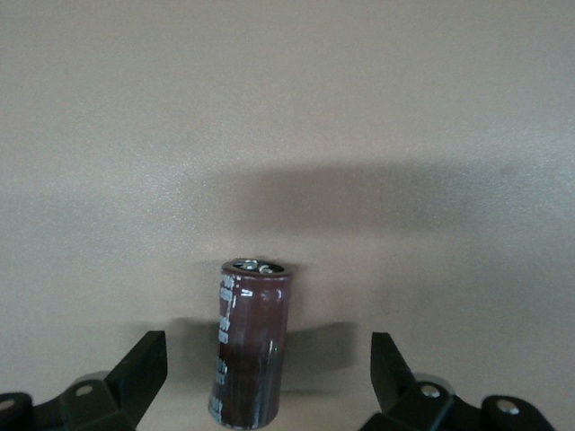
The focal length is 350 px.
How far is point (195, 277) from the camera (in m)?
0.16
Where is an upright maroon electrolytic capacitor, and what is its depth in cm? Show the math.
Position in the image: (249, 354)
Edges: (220, 342), (284, 348)
Apparent span = √((284 − 220)² + (348 − 342)²) = 64 px
Actual span ≈ 2.6 cm
Depth = focal length × actual span / apparent span = 350 × 2.6 / 64 = 14.2 cm
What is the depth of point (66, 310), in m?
0.16
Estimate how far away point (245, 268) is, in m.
0.14
